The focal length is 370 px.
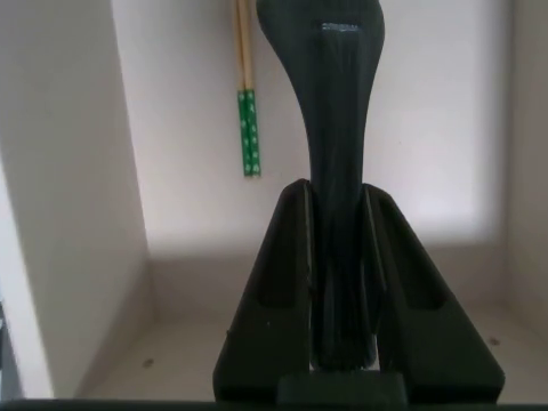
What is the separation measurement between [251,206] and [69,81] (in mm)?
168

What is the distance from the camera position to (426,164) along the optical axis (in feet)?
1.05

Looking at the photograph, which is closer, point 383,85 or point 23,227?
point 23,227

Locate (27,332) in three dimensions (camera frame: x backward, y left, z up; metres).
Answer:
(-0.229, 0.142, -0.074)

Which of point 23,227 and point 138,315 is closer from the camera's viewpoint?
point 23,227

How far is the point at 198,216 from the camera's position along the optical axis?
35.7 centimetres

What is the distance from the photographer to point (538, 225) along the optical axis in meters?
0.27

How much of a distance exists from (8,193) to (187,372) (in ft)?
0.56

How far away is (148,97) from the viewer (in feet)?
1.10

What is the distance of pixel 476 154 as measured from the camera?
312mm

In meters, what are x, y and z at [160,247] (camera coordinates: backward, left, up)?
(-0.363, 0.106, -0.040)

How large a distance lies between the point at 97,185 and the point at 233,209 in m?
0.11

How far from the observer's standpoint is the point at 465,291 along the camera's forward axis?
1.112 ft

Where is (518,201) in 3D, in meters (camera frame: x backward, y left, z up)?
(-0.292, -0.204, 0.003)

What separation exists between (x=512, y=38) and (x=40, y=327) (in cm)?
39.3

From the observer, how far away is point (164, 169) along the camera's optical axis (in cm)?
34.9

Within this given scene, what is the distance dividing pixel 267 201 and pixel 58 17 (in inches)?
8.00

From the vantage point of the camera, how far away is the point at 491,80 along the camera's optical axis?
0.30 metres

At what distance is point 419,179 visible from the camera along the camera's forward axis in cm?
32.4

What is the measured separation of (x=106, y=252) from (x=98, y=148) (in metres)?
0.08

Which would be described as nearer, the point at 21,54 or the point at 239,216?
the point at 21,54
